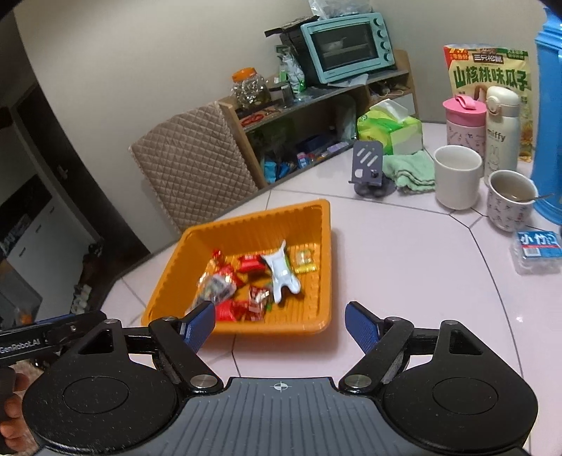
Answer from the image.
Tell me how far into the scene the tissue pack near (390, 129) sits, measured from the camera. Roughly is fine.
19 inches
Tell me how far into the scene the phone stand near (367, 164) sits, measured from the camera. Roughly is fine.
17 inches
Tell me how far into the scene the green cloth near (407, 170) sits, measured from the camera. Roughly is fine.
17 inches
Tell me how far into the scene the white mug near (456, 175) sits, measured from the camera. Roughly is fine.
13 inches
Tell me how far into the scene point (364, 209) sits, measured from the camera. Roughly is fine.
18 inches
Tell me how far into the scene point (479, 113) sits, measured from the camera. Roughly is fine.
12 inches
